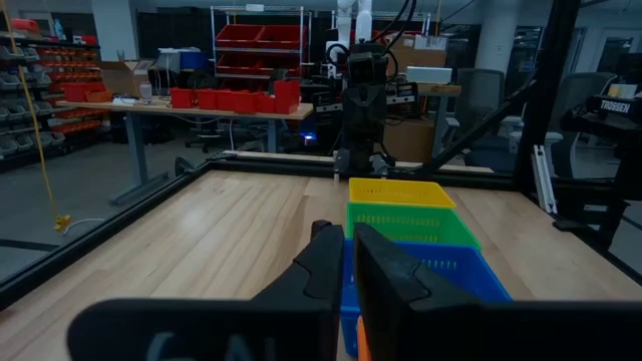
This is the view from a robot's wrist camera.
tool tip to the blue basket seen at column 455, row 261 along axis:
220 mm
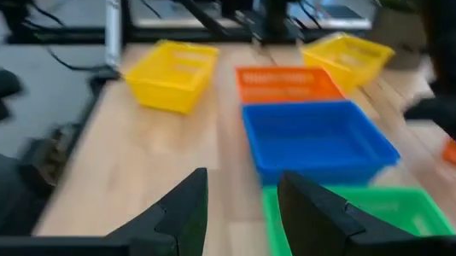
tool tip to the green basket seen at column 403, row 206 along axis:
128 mm
